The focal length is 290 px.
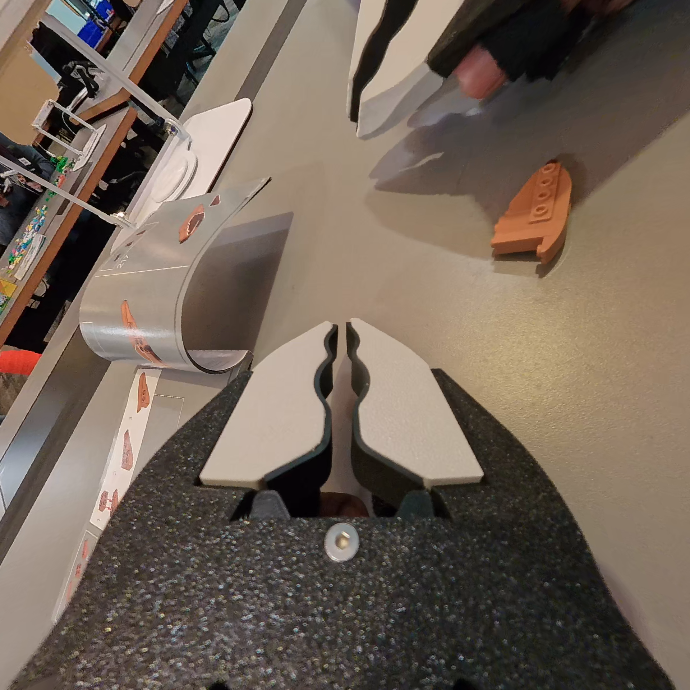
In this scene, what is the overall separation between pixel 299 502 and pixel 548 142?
0.720ft

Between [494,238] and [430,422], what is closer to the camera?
[430,422]

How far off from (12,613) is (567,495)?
0.402 metres

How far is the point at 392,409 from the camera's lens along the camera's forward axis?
80 mm

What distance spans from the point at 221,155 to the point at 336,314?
0.867ft

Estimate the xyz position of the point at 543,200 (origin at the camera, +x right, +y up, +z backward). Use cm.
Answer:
(8.4, 6.1, -12.3)

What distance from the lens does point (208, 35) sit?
129.49 inches

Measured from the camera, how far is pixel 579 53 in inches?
6.01

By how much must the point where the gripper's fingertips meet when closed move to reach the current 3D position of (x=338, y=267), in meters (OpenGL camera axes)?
(-0.003, 0.041, -0.043)

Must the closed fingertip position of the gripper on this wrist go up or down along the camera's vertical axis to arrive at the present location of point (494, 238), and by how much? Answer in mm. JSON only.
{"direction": "up", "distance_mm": 39}

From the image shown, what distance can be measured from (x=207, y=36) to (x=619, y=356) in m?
5.020

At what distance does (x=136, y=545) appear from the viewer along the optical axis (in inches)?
2.08

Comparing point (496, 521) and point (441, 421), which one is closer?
point (496, 521)

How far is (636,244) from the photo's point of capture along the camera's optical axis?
115 mm

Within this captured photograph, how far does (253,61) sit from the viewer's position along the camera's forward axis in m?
0.364

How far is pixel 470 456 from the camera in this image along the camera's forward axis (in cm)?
6.8

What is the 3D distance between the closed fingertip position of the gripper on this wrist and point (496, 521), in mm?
103

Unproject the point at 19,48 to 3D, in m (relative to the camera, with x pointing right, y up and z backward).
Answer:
(-0.295, 0.269, -0.262)

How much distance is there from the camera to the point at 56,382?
1.111 ft

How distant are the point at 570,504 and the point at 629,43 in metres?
0.215

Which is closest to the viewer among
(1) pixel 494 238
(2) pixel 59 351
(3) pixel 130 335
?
(1) pixel 494 238

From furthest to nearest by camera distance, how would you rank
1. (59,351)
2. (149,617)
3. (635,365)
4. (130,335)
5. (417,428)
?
(59,351), (130,335), (635,365), (417,428), (149,617)

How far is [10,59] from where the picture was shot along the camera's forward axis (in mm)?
261

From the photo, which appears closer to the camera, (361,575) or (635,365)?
(361,575)

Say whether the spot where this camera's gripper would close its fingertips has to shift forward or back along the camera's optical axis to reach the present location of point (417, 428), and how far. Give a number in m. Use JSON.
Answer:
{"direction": "back", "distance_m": 0.069}

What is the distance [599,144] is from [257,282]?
0.686 feet

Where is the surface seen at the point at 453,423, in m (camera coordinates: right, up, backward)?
(0.029, -0.021, -0.076)
